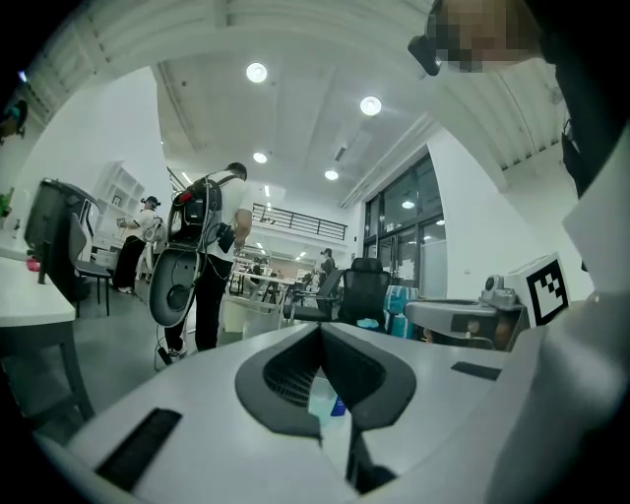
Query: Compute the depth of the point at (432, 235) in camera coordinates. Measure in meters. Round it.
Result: The point at (432, 235) sits about 2.99 meters away.
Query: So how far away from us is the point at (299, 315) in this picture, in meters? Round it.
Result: Looks like 1.38 meters.
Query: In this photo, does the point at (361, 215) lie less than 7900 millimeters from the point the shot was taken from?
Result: yes
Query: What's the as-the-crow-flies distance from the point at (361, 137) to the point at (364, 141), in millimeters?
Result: The distance is about 170 millimeters.
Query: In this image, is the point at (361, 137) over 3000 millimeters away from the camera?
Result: yes
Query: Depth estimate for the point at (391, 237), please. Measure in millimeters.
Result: Somewhere near 4348 millimeters.
